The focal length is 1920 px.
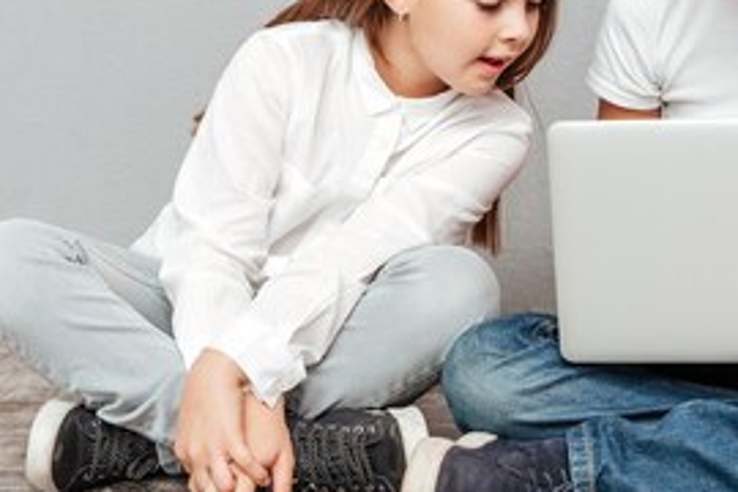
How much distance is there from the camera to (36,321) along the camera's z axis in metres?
1.72

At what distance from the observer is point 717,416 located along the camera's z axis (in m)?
1.52

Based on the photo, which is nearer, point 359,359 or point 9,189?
point 359,359

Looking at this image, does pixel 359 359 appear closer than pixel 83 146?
Yes

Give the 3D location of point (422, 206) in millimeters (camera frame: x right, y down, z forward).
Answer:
(50, -37, 1796)

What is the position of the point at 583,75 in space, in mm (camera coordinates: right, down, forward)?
(254, -203, 2267)

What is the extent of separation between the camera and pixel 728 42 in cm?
176

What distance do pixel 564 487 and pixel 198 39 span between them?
0.98 meters

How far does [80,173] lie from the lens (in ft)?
7.80

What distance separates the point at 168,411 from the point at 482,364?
28 centimetres

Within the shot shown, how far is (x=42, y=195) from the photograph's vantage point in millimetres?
2393

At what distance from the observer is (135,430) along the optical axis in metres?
1.71

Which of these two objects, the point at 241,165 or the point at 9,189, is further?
the point at 9,189

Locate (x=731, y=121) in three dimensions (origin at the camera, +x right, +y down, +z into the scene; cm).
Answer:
(27, -9, 141)

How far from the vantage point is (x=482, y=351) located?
1.65 meters

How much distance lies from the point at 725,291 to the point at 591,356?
0.12 meters

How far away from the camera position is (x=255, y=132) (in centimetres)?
179

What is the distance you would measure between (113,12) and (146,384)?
763 mm

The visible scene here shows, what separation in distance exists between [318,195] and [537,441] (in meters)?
0.37

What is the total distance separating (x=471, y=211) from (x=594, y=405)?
291 mm

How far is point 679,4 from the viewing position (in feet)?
5.85
